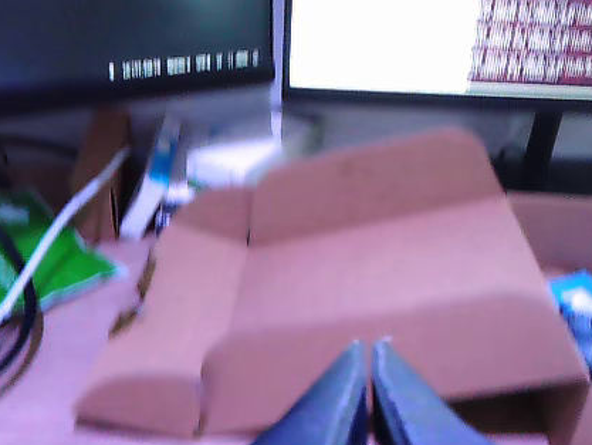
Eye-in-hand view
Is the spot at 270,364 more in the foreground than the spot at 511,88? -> Yes
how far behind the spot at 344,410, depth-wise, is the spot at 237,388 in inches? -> Roughly 9.0 inches
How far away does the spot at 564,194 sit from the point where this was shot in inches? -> Roughly 24.2 inches
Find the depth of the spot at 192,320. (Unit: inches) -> Roughly 16.7 inches
